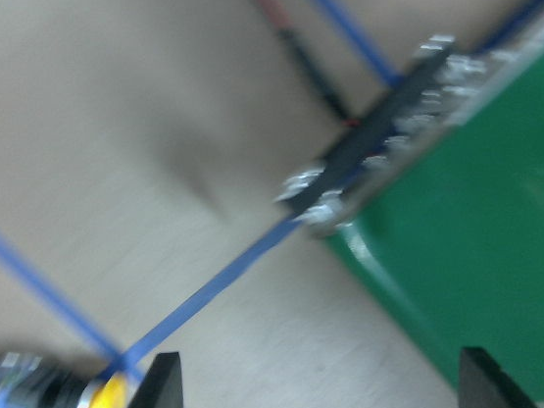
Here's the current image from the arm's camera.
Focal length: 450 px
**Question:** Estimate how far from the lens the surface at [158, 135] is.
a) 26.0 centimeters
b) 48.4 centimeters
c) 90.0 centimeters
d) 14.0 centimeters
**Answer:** a

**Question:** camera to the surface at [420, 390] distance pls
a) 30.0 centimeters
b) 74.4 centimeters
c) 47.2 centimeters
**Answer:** a

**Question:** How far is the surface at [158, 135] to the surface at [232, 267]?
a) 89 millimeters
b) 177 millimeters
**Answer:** a

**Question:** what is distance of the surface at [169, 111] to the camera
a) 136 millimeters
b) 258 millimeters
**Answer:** b

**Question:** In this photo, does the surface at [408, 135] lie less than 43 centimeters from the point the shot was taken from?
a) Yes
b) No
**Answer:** a

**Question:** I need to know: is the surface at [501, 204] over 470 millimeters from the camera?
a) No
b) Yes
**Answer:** a

